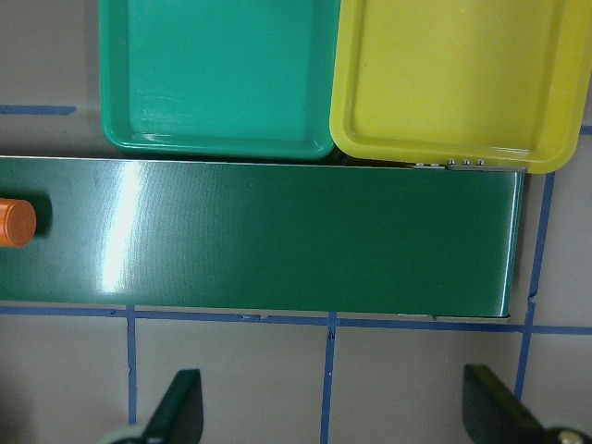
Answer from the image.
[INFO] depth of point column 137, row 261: 438 millimetres
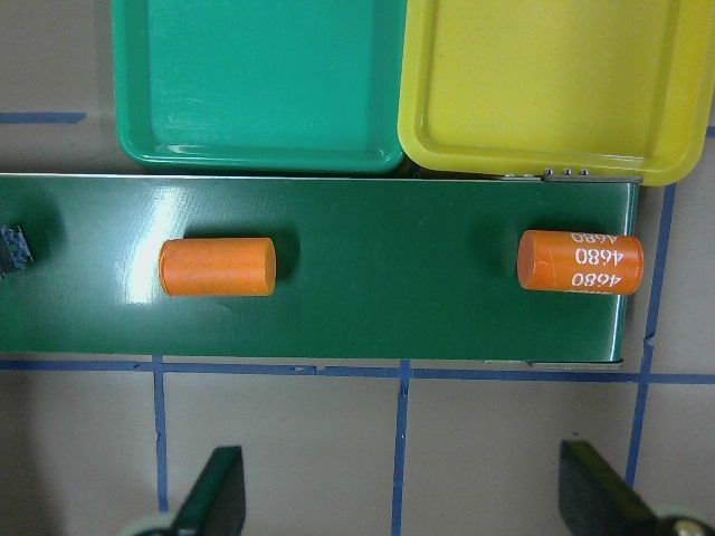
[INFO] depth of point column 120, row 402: 521 millimetres
